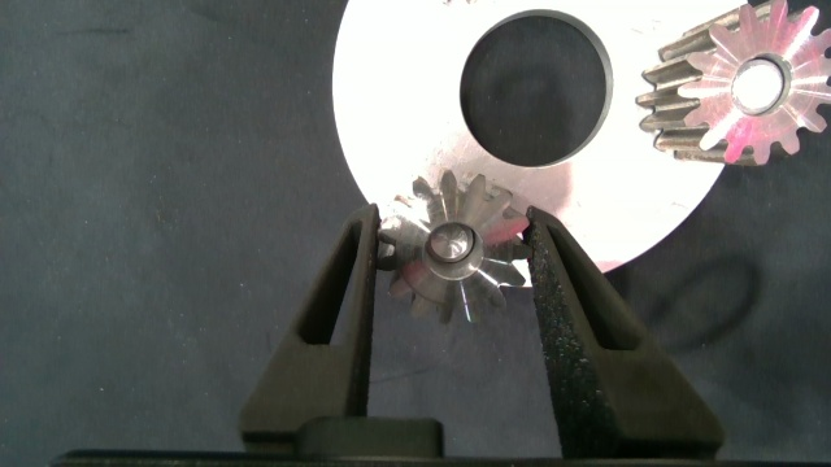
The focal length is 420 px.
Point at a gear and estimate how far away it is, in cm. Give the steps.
Pixel: (451, 247)
Opposite edges: (381, 244), (525, 250)
Apparent size = √((525 − 381)² + (250 − 244)²) = 144 px
Real size ≈ 3.9 cm
Depth = focal length × real size / apparent size = 420 × 3.9 / 144 = 11.4 cm
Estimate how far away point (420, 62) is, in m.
0.141
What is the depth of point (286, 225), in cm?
16.2
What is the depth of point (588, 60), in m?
0.143
